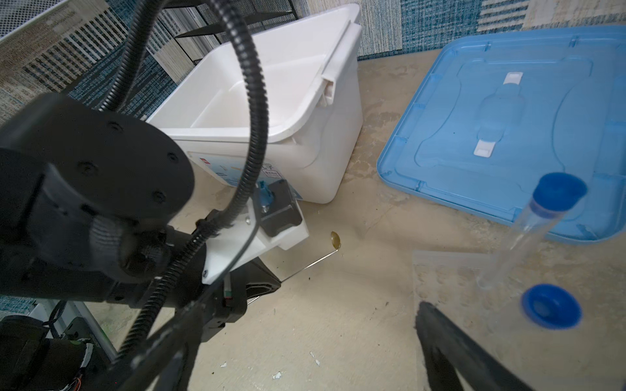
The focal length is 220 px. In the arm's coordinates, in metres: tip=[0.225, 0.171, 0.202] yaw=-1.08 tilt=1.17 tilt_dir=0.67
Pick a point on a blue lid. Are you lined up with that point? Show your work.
Blue lid: pixel (551, 307)
Where the gripper would land if lowered straight down: (375, 353)
Gap right in the image ≈ 0.095 m
Gap up in the image ≈ 0.002 m
Image right, in the arm's axes = (cos(yaw), sin(yaw)) = (cos(-1.08), sin(-1.08)) = (0.471, -0.882)
Image up, in the arm's axes = (-sin(yaw), cos(yaw)) = (0.882, 0.471)
Move = gap right * image right + gap up * image up = 0.095 * (0.471, -0.882) + 0.002 * (0.882, 0.471) = (0.047, -0.083) m
Target = tip + move = (0.225, 0.171) + (0.047, -0.083) = (0.272, 0.088) m
Length of the move = sqrt(0.047^2 + (-0.083)^2) = 0.095 m
Lined up (within 0.02 m)? 0.095 >= 0.02, so no
